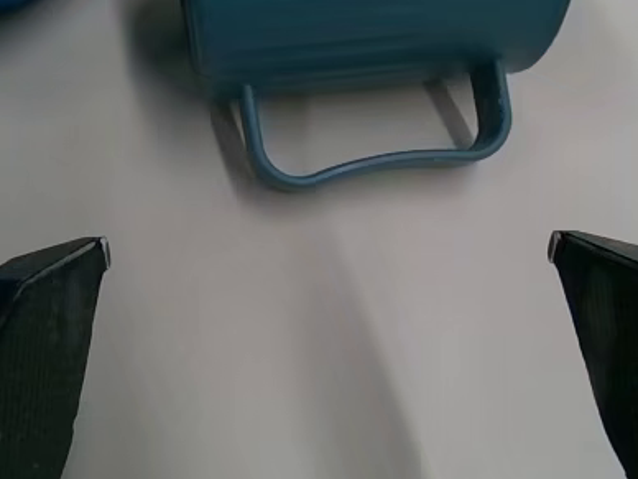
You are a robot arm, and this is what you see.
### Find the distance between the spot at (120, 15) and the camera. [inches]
7.9 inches

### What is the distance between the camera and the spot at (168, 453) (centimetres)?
14.1 centimetres

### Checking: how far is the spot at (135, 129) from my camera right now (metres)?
0.181 metres

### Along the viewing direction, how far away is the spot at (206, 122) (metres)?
0.185 metres

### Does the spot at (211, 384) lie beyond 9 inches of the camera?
No

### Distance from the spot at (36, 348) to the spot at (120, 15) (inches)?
6.0 inches

